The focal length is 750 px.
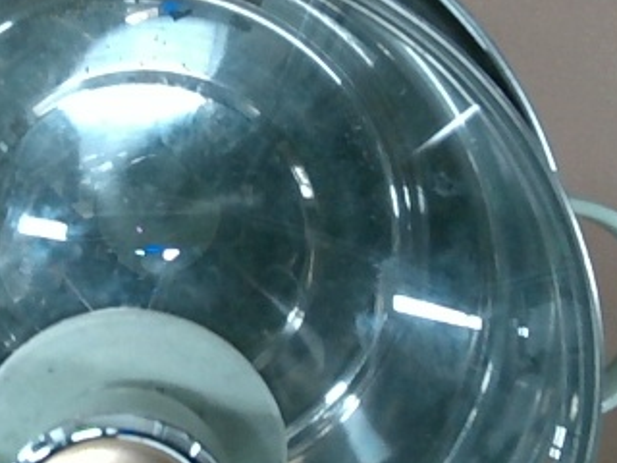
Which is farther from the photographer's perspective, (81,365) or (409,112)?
(409,112)

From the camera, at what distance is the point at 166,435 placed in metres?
0.134

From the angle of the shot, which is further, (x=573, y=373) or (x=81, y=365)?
(x=573, y=373)

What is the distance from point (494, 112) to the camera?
7.28 inches

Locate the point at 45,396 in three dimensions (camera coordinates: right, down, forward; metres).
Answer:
(-0.053, 0.033, 0.146)

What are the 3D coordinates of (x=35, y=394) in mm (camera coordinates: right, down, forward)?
(-55, 33, 146)

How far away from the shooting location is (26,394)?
14.6cm

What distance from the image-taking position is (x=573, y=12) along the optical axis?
33.1 centimetres

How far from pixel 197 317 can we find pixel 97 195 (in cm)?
4.7

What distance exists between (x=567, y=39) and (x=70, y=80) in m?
0.225

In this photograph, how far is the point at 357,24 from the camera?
0.184 meters

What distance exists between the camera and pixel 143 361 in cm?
15.0

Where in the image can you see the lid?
(135, 299)

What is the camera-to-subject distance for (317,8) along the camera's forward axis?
185mm

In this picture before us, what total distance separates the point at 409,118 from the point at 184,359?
8.8cm

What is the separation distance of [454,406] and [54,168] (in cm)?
13.0

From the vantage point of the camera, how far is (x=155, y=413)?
0.453 feet

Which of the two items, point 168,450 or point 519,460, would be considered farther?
point 519,460
